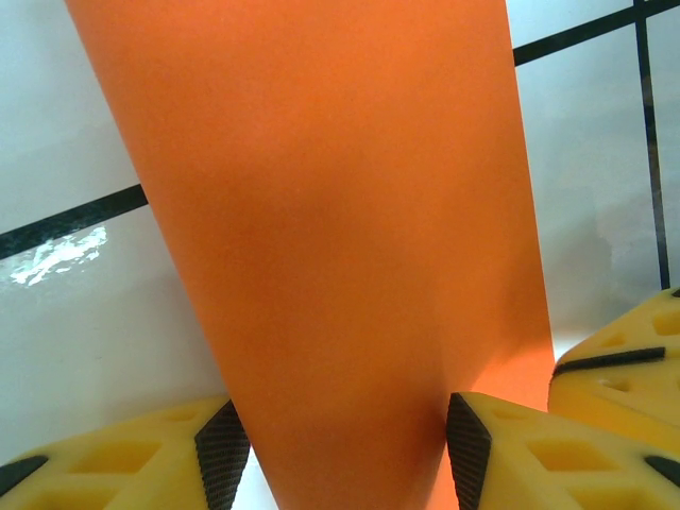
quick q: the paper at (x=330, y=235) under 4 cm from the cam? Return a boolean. false
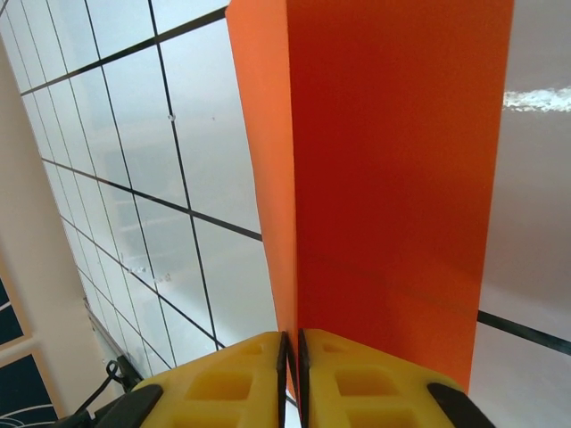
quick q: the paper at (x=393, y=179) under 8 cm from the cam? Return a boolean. false
